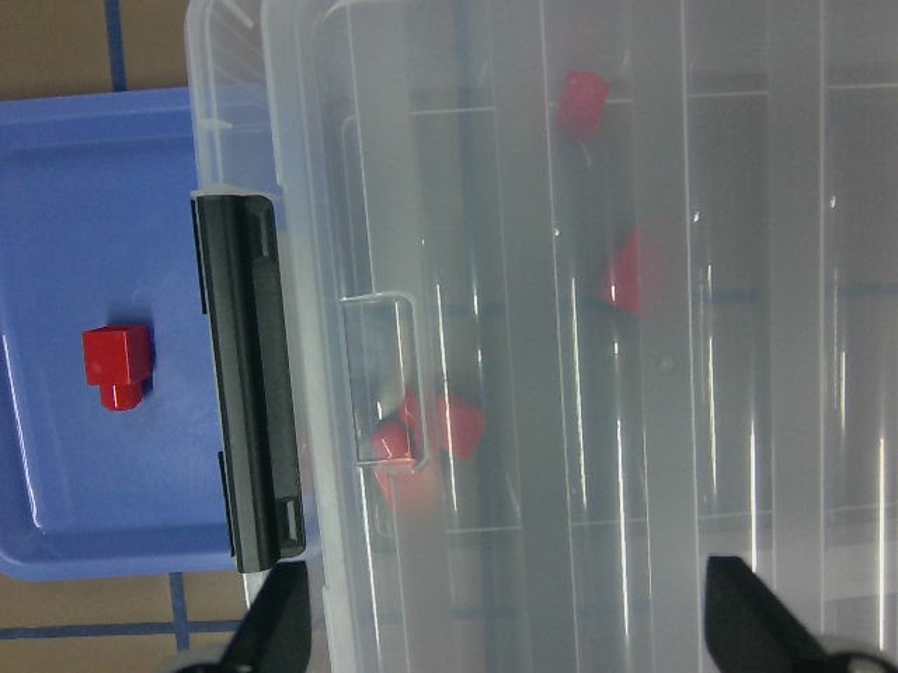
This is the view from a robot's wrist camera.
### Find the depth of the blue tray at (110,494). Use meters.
0.486 meters

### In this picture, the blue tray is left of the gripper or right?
left

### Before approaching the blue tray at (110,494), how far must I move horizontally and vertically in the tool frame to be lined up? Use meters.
left by 0.271 meters, down by 0.095 meters

